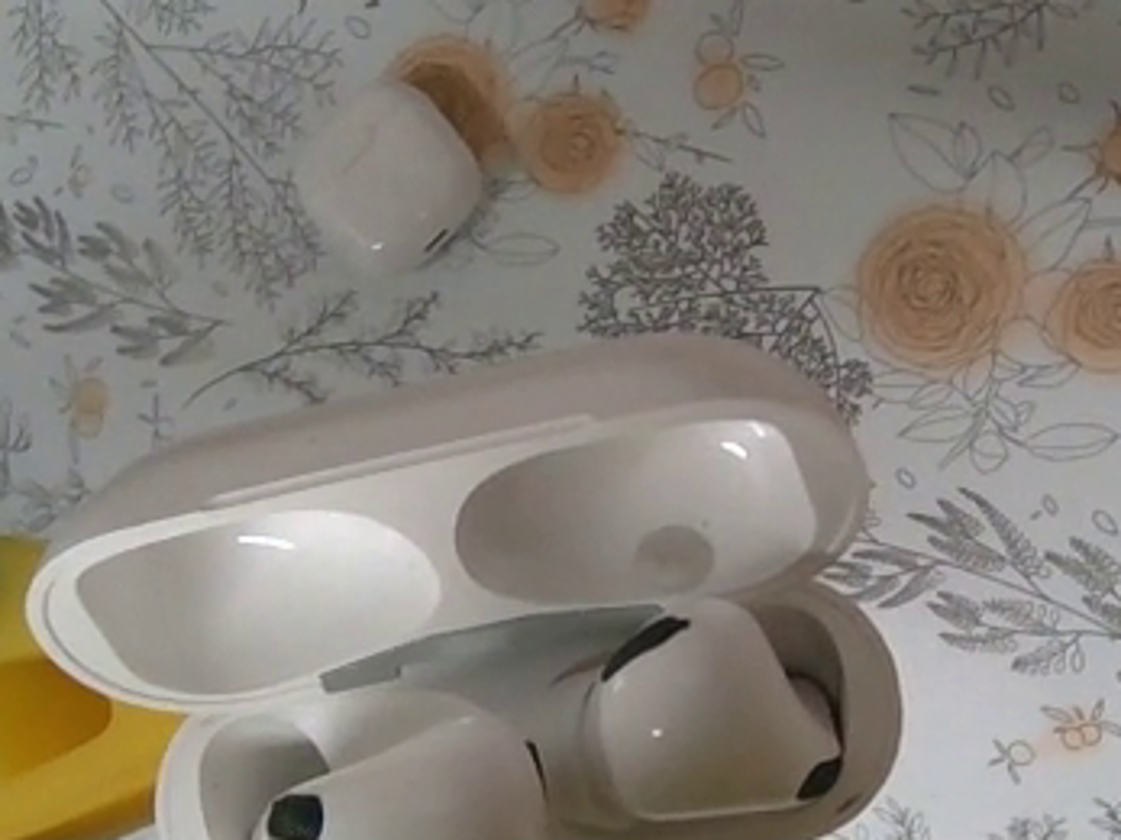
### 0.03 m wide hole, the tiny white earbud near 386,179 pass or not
No

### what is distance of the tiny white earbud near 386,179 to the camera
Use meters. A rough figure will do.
~0.33 m

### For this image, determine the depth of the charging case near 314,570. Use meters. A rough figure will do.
~0.09 m

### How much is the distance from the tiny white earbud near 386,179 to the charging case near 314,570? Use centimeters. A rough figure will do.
~26 cm

